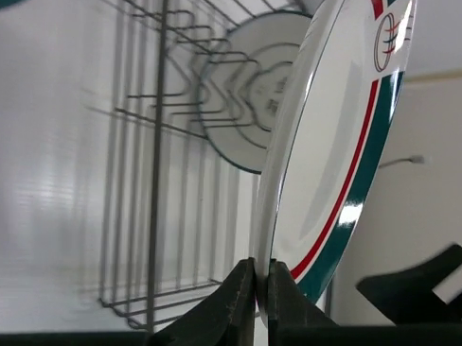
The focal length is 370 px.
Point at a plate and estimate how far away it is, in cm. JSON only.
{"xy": [244, 76], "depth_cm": 46.9}
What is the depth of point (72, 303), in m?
0.346
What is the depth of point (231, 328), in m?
0.078
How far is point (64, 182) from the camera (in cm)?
33.3
